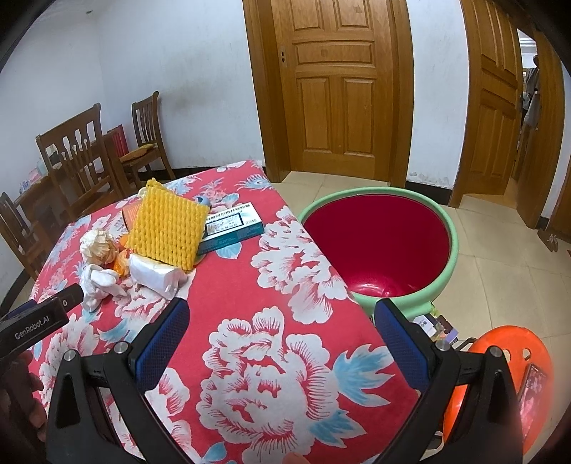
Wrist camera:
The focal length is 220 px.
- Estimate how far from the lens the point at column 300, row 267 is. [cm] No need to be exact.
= 22
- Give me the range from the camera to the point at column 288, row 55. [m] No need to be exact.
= 1.13
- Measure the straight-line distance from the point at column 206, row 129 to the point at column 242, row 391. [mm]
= 1775
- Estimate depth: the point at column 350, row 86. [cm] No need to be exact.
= 115
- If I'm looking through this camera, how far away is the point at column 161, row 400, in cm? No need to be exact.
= 12
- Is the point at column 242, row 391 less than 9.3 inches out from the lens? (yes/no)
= Yes.
